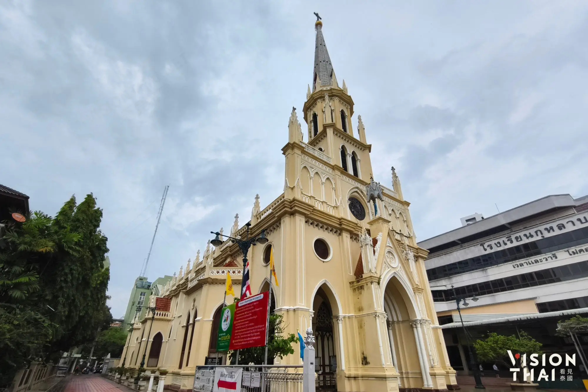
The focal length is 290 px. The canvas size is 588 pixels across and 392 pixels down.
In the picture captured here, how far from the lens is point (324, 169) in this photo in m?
20.5

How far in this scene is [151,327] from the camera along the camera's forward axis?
96.5ft

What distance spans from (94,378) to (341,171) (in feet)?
150

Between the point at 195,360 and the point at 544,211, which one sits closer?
the point at 195,360

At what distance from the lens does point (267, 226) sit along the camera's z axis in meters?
17.8

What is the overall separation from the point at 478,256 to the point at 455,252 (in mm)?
3052

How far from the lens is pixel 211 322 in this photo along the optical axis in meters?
18.4

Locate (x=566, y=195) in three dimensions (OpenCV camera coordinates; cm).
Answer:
(2978, -10, 3189)

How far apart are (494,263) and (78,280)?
38104 mm

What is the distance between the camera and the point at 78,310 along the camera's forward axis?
15.2 m

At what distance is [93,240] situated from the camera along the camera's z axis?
16.4 m

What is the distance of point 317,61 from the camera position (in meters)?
31.7

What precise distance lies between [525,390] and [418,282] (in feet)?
27.0

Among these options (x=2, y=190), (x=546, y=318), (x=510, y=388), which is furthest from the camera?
(x=546, y=318)

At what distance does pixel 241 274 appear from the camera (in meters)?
19.1

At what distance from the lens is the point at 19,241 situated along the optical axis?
11.6m

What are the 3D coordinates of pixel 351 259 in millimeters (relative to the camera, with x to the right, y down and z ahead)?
(3436, 3816, 17547)

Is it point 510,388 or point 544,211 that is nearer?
point 510,388

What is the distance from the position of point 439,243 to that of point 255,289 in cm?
3382

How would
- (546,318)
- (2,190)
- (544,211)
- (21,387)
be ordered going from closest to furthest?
(2,190) < (21,387) < (546,318) < (544,211)

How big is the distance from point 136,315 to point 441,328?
48.5m

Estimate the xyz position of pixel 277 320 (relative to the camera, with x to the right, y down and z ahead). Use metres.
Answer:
(-0.72, 5.28, 12.36)

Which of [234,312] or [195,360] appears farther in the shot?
[195,360]
